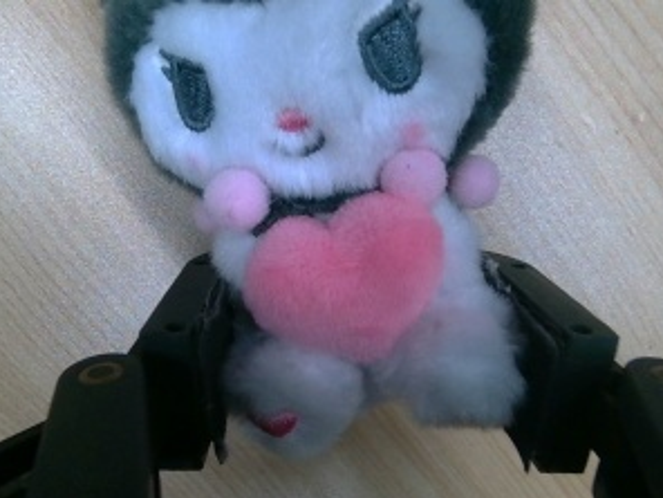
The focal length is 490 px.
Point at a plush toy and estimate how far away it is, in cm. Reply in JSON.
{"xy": [332, 214], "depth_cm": 7.7}
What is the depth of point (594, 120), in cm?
12.1
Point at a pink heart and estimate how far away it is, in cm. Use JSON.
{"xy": [346, 277], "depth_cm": 7.3}
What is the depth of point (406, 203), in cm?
7.4
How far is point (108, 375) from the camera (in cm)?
6.7
